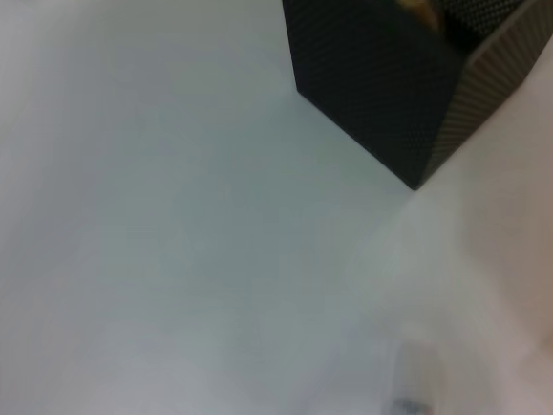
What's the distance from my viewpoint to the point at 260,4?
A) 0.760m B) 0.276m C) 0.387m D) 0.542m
B
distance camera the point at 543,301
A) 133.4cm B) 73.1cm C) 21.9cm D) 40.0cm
C
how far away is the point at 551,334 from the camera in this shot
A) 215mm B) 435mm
A
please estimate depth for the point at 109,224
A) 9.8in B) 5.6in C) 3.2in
A
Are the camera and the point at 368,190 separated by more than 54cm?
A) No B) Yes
A
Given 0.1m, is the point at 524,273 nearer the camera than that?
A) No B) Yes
A
